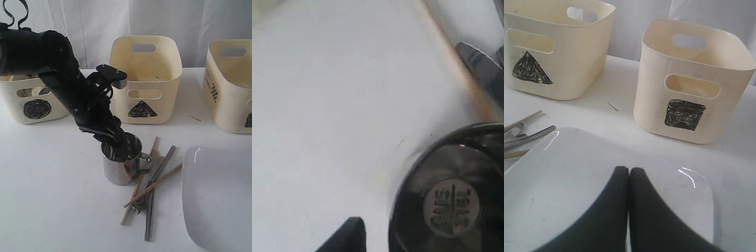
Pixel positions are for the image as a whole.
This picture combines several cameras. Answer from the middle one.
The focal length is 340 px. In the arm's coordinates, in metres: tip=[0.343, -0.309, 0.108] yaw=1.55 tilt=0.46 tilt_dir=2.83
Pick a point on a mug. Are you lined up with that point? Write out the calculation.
Mug: pixel (451, 207)
Going straight down, the gripper lands at: (404, 217)
Offset right in the picture ≈ 0.028 m
Offset up in the picture ≈ 0.005 m
Picture right, in the arm's axes = (cos(yaw), sin(yaw)) = (cos(1.55), sin(1.55)) = (0.021, 1.000)
Picture up, in the arm's axes = (-sin(yaw), cos(yaw)) = (-1.000, 0.021)
Move = offset right × picture right + offset up × picture up = 0.028 × (0.021, 1.000) + 0.005 × (-1.000, 0.021) = (-0.004, 0.028) m
Target = tip + move = (0.343, -0.309) + (-0.004, 0.028) = (0.339, -0.281) m
Length of the move = √((-0.004)² + 0.028²) = 0.028 m
Lined up (within 0.02 m)? 0.028 ≥ 0.02, so no
